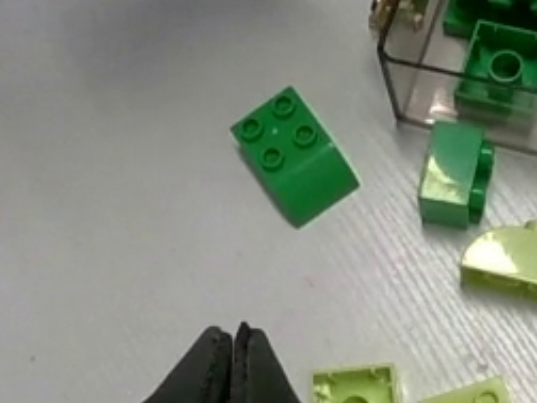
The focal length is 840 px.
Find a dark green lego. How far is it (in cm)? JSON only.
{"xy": [295, 158], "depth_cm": 33.9}
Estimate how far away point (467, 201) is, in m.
0.307
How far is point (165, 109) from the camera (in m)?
0.381
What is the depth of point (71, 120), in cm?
39.1
